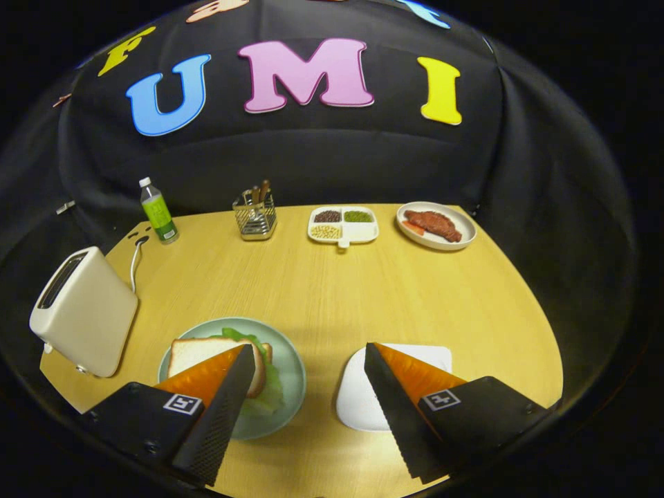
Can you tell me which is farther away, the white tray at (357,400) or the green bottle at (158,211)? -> The green bottle.
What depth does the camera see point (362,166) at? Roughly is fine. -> 62 cm.
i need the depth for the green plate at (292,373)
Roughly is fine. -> 22 cm.
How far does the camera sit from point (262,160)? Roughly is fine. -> 59 cm.
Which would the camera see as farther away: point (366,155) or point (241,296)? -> Point (366,155).
